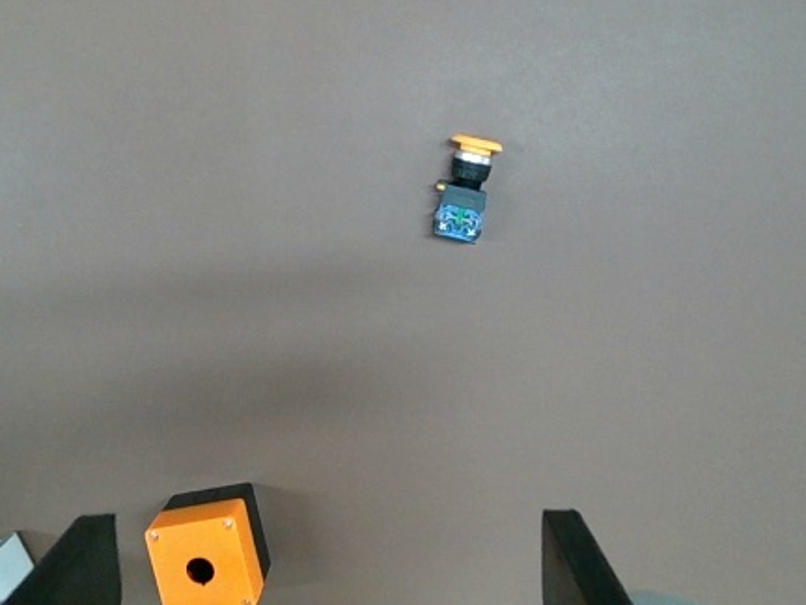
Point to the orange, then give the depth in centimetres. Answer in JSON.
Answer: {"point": null, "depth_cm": null}
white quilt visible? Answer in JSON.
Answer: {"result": false}
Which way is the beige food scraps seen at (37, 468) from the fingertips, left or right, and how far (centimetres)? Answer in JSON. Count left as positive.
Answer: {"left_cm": null}
